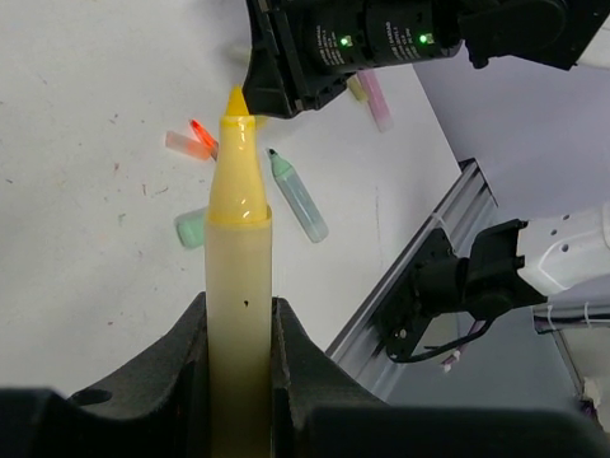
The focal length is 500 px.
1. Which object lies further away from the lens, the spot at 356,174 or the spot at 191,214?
The spot at 356,174
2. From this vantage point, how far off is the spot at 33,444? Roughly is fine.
3 centimetres
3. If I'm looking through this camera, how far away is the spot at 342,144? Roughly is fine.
58 centimetres
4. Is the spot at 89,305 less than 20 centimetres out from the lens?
No
